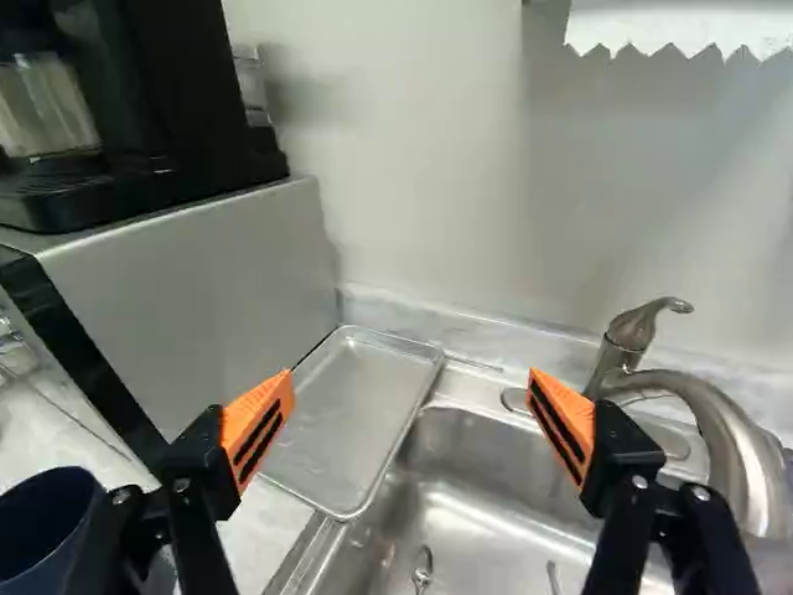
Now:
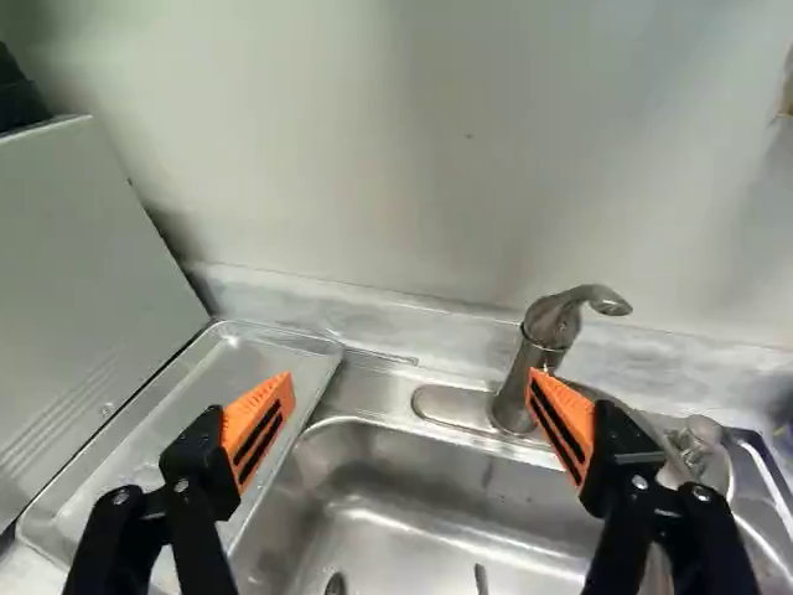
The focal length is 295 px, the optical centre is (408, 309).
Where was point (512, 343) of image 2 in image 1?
[588, 360]
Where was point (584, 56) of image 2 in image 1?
[652, 158]
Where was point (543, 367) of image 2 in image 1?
[622, 366]
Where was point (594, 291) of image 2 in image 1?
[669, 300]
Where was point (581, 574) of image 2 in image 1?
[651, 580]
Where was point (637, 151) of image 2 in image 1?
[691, 217]
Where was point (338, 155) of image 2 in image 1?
[468, 211]
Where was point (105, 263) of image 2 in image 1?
[303, 272]
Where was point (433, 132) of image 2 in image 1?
[541, 199]
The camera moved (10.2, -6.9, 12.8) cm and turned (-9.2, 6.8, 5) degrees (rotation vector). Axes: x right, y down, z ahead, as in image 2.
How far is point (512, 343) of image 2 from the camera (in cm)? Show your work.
Same point in image 1: (588, 360)
Lens distortion: small
Without the rotation = (588, 360) rotated by (9.2, -6.8, -5) degrees = (543, 297)
Disparity in y = 297 − 343 = -46 px
Pixels from centre = 297 − 309 = -12 px
Depth = (focal length × move down − pixels from centre × move ahead) / disparity = (295 × (-6.9) − (-12) × 12.8) / (-46) = (-2035.5 − (-153.6)) / (-46) = -1881.9 / (-46) = 40.9 cm
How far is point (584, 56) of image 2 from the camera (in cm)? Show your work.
Same point in image 1: (652, 158)
Lens distortion: small
Without the rotation = (652, 158) rotated by (9.2, -6.8, -5) degrees = (603, 89)
Disparity in y = 89 − 56 = 33 px
Pixels from centre = 89 − 309 = -220 px
Depth = (focal length × move down − pixels from centre × move ahead) / disparity = (295 × (-6.9) − (-220) × 12.8) / 33 = (-2035.5 − (-2816)) / 33 = 780.5 / 33 = 23.7 cm
